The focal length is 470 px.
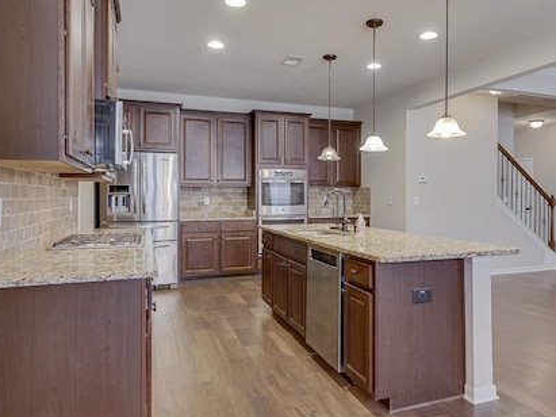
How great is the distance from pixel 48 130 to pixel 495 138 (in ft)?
20.9

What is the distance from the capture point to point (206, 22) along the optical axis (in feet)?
13.9

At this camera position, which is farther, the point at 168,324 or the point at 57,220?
the point at 168,324

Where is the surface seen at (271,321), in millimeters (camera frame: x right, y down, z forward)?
(-52, 1075, 4409)

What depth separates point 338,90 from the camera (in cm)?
658

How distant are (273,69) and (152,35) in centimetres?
149

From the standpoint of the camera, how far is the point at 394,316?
7.97 feet

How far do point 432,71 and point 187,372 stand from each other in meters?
4.29

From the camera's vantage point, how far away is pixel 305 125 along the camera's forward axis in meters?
7.17

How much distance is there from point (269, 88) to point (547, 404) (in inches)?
207

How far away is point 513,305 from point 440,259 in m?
2.90

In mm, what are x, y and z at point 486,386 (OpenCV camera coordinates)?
(1196, 1022, 2496)

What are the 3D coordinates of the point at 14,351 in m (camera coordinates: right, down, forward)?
(-0.98, 0.54, 1.86)

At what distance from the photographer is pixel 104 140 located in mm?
2772

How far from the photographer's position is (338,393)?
8.90 ft

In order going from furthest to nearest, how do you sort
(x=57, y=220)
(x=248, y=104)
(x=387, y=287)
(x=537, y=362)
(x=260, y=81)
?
(x=248, y=104) > (x=260, y=81) > (x=57, y=220) > (x=537, y=362) > (x=387, y=287)

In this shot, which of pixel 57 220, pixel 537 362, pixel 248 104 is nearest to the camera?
pixel 537 362

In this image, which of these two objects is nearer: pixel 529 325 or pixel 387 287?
pixel 387 287

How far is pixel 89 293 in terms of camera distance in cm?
193

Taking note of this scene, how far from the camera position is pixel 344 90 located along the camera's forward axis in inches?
259

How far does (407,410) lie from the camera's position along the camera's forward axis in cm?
243

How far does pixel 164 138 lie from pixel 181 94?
0.92 m

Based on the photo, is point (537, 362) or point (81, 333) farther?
point (537, 362)
